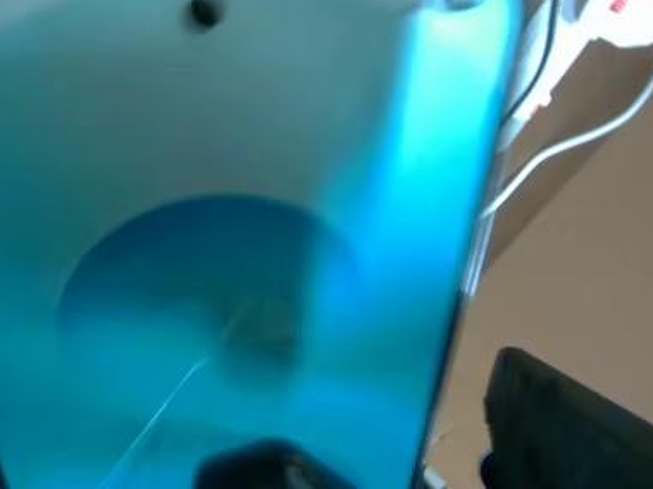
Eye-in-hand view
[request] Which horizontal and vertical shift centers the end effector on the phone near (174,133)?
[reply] 7 mm to the left, 51 mm up
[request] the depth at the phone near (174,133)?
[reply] Approx. 59 mm
